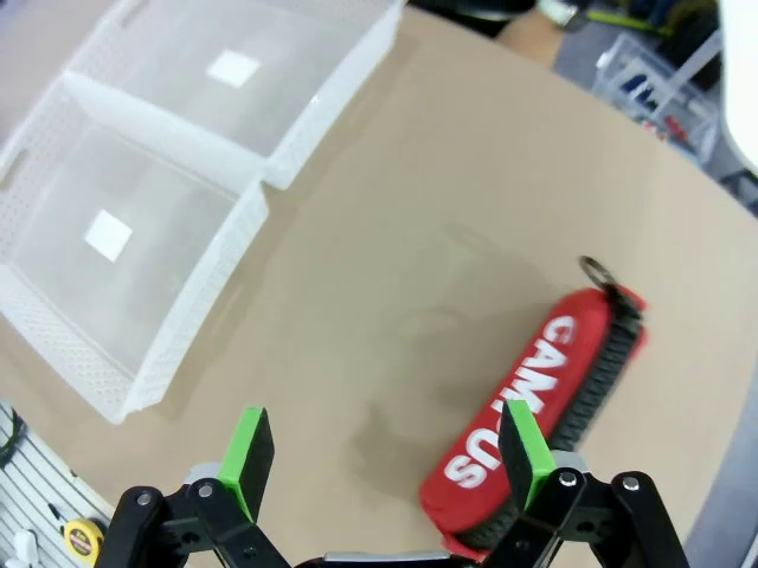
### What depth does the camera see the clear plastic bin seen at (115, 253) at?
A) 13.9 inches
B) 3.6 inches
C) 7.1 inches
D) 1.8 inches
A

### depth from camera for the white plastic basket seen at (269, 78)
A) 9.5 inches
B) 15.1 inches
B

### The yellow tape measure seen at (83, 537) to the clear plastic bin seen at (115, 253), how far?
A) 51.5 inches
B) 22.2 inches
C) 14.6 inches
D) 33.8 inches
C

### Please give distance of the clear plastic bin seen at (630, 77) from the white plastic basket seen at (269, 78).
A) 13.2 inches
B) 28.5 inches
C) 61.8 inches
C

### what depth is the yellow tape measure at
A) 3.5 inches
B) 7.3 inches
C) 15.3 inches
C

